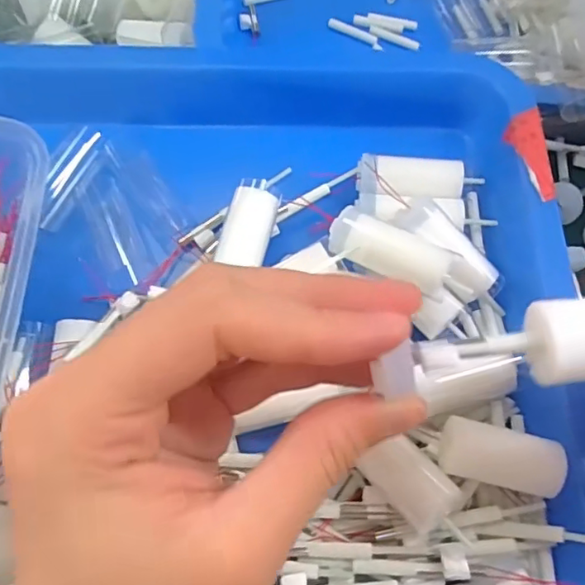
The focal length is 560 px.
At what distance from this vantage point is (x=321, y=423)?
0.426 feet

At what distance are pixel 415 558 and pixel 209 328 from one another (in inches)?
5.14

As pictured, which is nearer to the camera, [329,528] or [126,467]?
[126,467]

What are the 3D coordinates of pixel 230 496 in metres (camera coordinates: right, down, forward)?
(-0.013, 0.044, 0.122)

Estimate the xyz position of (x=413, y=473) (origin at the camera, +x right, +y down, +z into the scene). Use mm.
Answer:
(42, 62, 191)

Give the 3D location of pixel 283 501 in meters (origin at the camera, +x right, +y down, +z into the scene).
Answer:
(-0.002, 0.046, 0.123)

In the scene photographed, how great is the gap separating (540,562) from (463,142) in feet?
0.61

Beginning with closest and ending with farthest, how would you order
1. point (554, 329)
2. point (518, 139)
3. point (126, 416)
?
point (126, 416) → point (554, 329) → point (518, 139)

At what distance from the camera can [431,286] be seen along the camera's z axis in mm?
212

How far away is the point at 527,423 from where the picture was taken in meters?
0.22

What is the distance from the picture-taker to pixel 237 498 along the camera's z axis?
121mm

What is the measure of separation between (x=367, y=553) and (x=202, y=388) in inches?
3.55

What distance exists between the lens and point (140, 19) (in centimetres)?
33.9

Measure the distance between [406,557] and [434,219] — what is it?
5.04 inches

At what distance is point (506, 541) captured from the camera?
19.1 cm

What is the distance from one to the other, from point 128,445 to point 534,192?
0.643 ft

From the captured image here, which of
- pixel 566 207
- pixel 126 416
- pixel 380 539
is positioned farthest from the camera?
pixel 566 207

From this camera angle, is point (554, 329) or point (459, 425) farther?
point (459, 425)

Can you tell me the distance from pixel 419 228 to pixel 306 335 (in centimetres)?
12.5

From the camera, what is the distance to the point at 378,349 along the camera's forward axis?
0.390ft

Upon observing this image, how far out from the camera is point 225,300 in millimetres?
112

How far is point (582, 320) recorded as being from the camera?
0.438ft

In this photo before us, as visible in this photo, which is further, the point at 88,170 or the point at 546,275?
the point at 88,170
